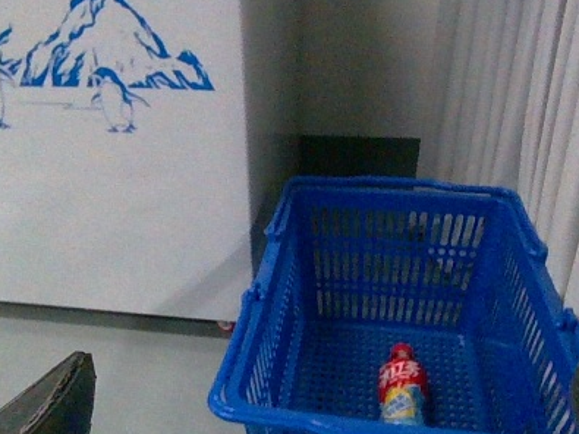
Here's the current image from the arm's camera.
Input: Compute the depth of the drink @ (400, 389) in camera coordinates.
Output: about 71.1 centimeters
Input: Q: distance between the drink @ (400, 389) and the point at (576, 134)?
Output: about 35.4 centimeters
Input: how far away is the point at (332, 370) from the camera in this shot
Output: about 80.5 centimeters
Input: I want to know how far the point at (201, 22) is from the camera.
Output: about 64.5 centimeters
